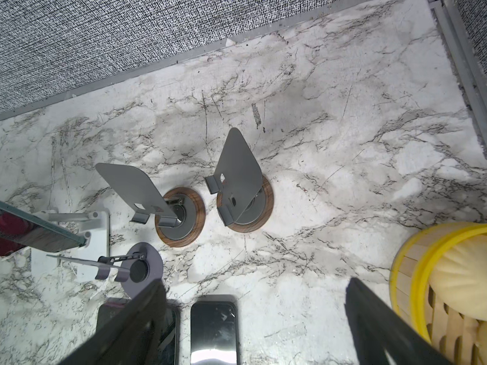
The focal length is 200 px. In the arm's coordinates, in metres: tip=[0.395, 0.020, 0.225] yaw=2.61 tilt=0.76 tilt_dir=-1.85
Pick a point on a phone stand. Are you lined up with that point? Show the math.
Phone stand: at (245, 199)
Where the gripper would land if it went straight down: (290, 256)
Error right in the picture ≈ -0.039 m
Error up in the picture ≈ 0.061 m
Picture right, in the arm's axes = (cos(yaw), sin(yaw)) = (cos(2.61), sin(2.61)) = (-0.862, 0.507)
Picture up, in the arm's axes = (-sin(yaw), cos(yaw)) = (-0.507, -0.862)
Move = error right · picture right + error up · picture up = -0.039 · (-0.862, 0.507) + 0.061 · (-0.507, -0.862) = (0.003, -0.072) m
New position = tip + move = (0.395, 0.020) + (0.003, -0.072) = (0.398, -0.052) m
Length of the move = √(0.003² + (-0.072)²) = 0.072 m
Lined up (within 0.02 m)? 0.072 ≥ 0.02, so no
